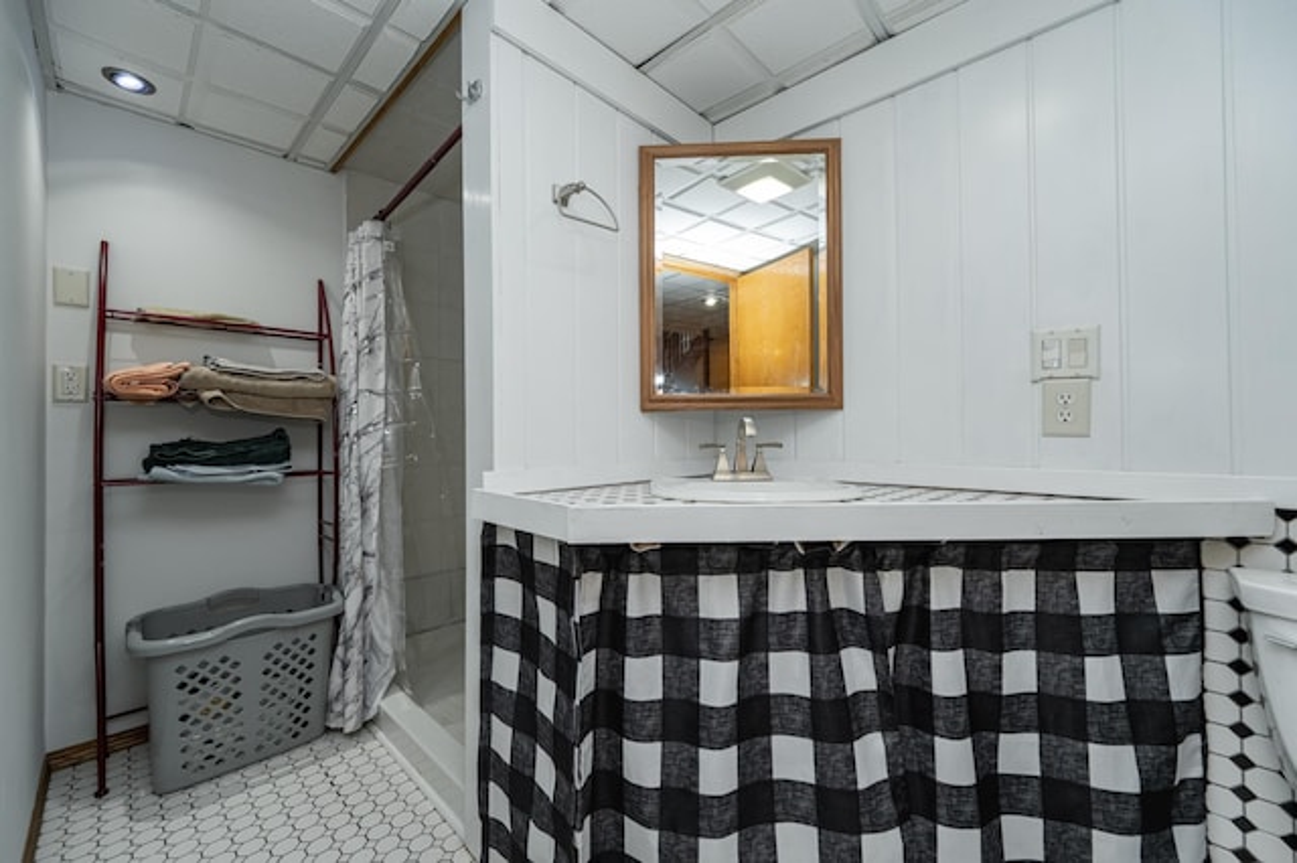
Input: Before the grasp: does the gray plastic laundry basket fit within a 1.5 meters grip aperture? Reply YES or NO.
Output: YES
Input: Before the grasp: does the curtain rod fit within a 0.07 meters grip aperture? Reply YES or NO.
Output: YES
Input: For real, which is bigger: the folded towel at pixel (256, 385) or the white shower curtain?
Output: the white shower curtain
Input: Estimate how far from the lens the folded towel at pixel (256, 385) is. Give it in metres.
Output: around 1.86 meters
